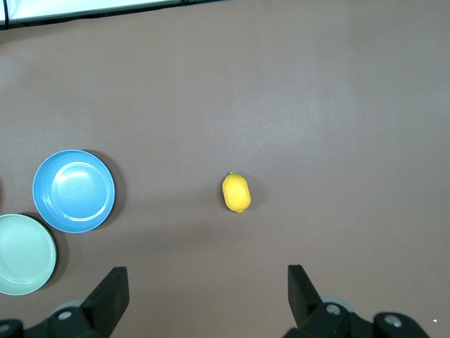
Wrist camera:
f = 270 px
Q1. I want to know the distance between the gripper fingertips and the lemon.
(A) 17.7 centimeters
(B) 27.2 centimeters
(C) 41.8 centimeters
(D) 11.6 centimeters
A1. C

